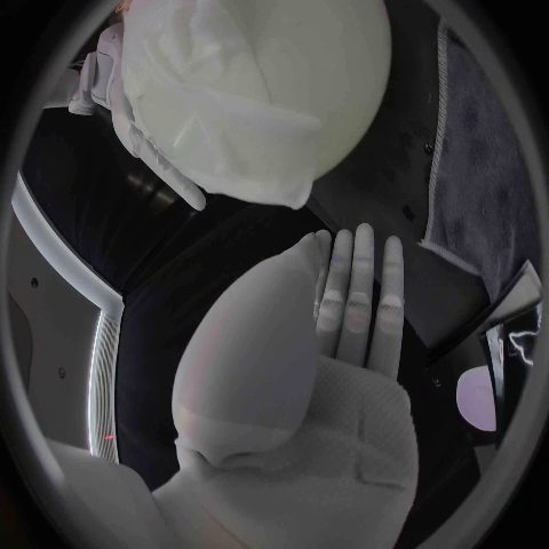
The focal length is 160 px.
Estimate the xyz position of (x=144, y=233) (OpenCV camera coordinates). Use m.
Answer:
(-0.976, -0.248, 0.881)

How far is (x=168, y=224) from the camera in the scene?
955 mm

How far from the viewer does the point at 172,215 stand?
3.075 feet

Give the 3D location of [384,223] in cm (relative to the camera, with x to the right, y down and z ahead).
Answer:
(12.9, -5.1, 15.8)

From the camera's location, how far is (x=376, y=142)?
4.45 inches

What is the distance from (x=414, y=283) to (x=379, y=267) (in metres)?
0.063

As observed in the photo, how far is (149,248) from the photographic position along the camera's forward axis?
0.955 m

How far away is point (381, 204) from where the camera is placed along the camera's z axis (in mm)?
149

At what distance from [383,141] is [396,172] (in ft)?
0.087

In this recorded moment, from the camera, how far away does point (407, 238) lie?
0.443 ft

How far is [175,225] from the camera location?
3.236 feet

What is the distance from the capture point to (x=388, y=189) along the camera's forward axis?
130mm

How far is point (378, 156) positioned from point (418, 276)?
118 millimetres

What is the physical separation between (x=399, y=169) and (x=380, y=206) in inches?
1.92
